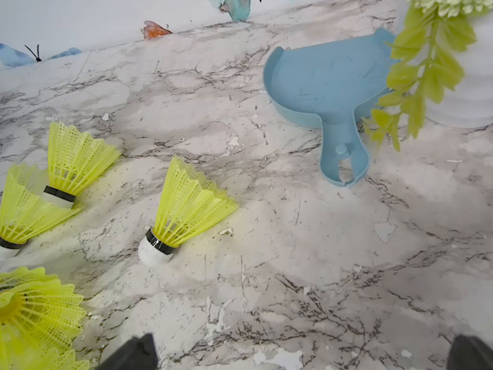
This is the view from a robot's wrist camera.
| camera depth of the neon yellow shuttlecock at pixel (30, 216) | 27.5 cm |
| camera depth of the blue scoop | 33.7 cm |
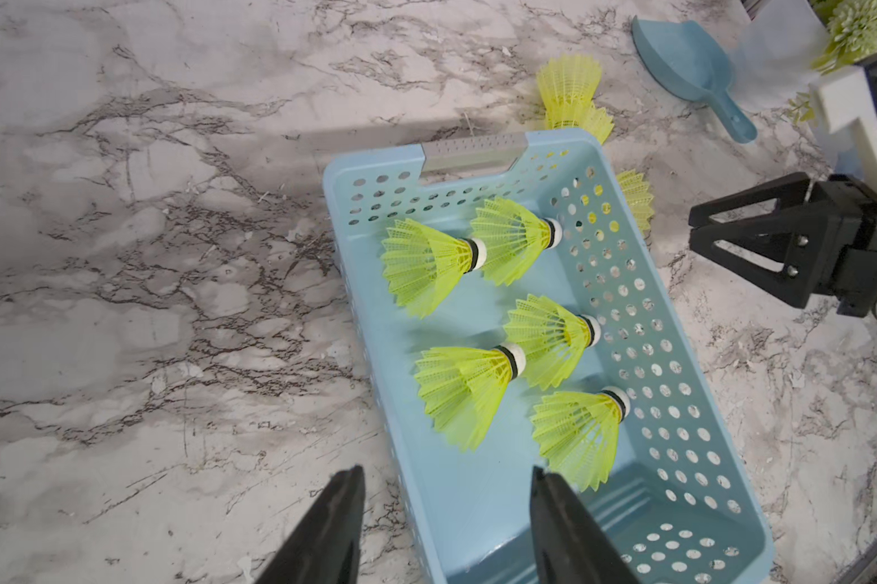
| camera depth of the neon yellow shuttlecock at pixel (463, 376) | 24.1 cm |
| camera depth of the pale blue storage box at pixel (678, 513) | 27.9 cm |
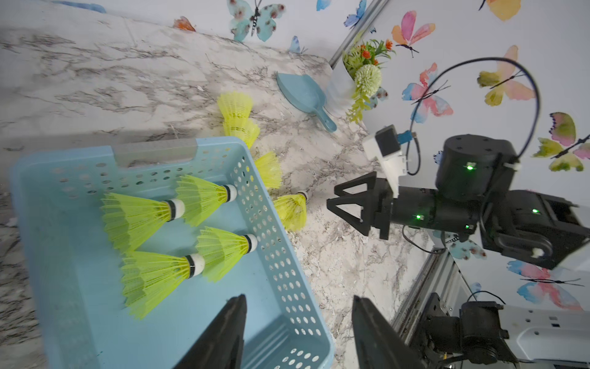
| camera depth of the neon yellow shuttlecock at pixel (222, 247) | 26.7 cm |
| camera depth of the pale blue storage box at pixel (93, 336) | 20.3 cm |
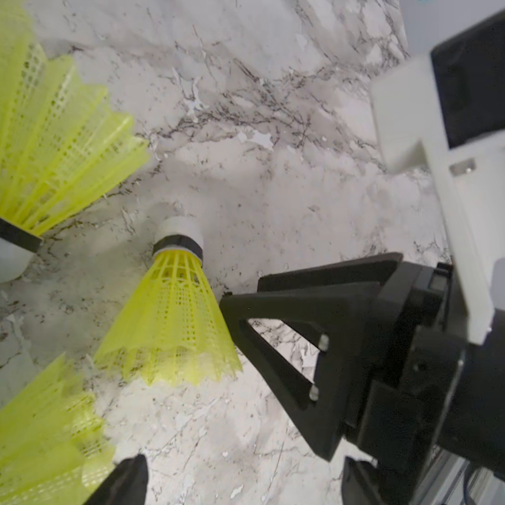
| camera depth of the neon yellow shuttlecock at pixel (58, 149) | 12.4 cm |
